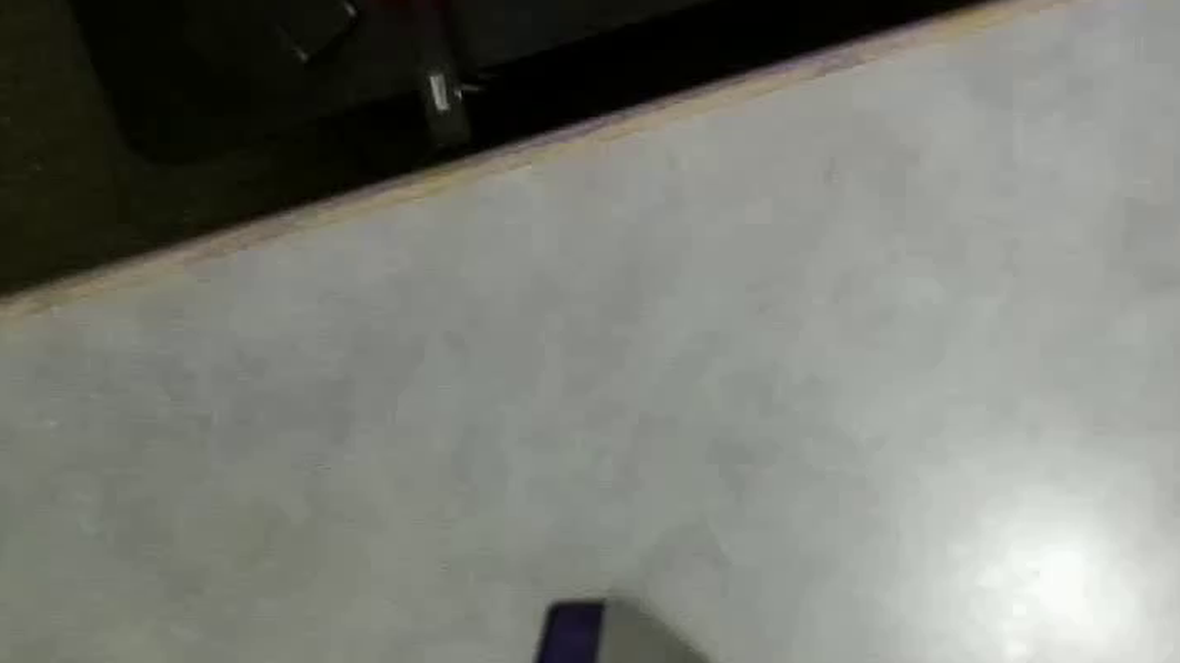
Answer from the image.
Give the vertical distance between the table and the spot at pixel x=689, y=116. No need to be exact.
0cm
